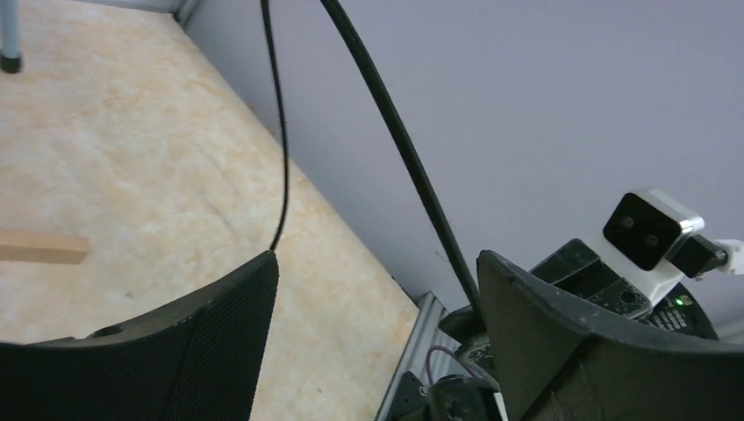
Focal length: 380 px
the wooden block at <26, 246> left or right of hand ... left
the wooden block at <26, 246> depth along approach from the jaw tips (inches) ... 3.7
